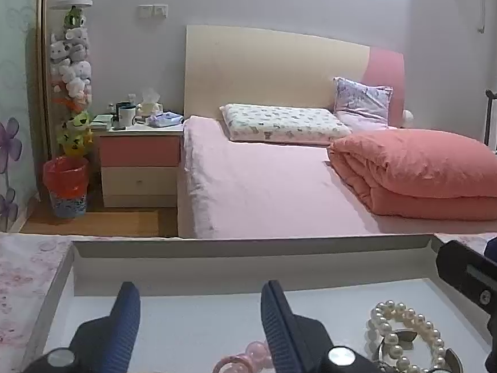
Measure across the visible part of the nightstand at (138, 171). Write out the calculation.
Real span ≈ 46.1 cm
Opposite edges: (138, 124), (139, 207)
Apparent span = √((139 − 138)² + (207 − 124)²) = 83 px
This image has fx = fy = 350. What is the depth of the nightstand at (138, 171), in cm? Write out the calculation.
Distance = focal length × real span / apparent span = 350 × 46.1 / 83 = 194.4 cm
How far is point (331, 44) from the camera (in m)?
1.912
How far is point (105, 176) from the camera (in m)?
1.886
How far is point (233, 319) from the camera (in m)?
0.233
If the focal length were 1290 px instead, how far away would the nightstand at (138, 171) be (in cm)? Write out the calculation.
Distance = focal length × real span / apparent span = 1290 × 46.1 / 83 = 716.5 cm
